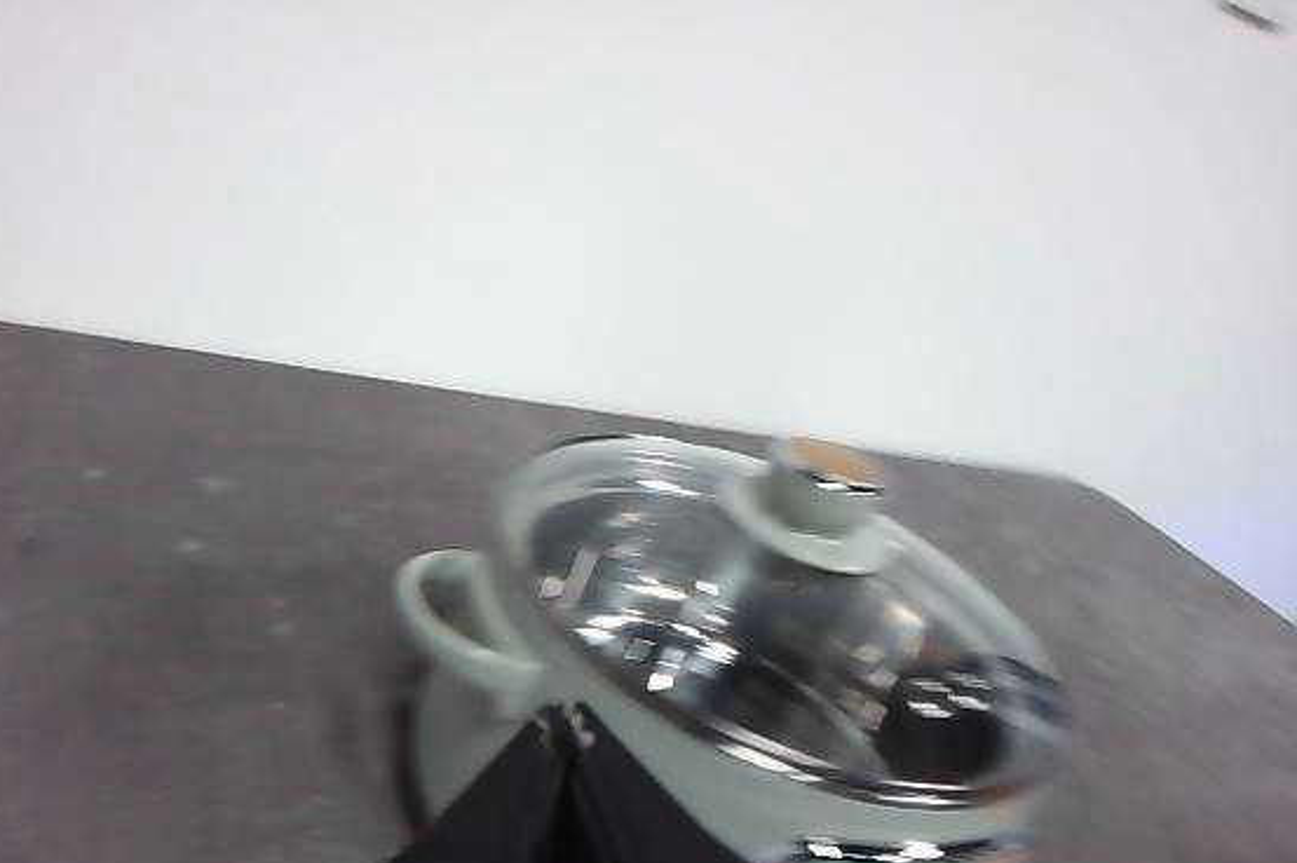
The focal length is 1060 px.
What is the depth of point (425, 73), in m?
0.755
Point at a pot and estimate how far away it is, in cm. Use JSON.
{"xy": [883, 786], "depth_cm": 32.9}
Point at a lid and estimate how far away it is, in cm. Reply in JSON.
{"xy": [737, 587], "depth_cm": 44.4}
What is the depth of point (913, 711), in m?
0.481
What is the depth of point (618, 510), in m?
0.488
